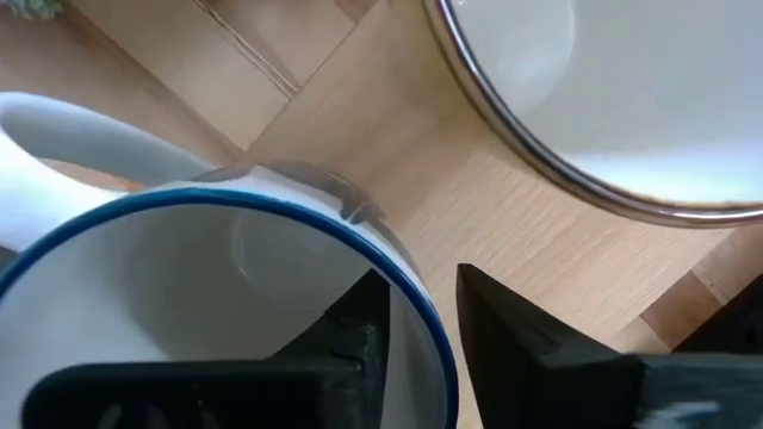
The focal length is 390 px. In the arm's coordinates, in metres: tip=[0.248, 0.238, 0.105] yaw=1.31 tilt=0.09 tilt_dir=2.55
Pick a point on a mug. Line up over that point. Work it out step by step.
Mug: at (613, 85)
Going straight down, the gripper lands at: (408, 214)
Offset right in the picture ~ 0.090 m
Offset up in the picture ~ 0.056 m
Picture right, in the arm's axes = (cos(yaw), sin(yaw)) = (cos(1.31), sin(1.31)) = (0.258, 0.966)
Picture up, in the arm's axes = (-sin(yaw), cos(yaw)) = (-0.966, 0.258)
Move = offset right * picture right + offset up * picture up = 0.090 * (0.258, 0.966) + 0.056 * (-0.966, 0.258) = (-0.031, 0.101) m
Goal = tip + move = (0.248, 0.238) + (-0.031, 0.101) = (0.217, 0.339) m
Length of the move = sqrt((-0.031)**2 + 0.101**2) = 0.106 m
Lined up to begin with (within 0.02 m)? 0.106 >= 0.02, so no
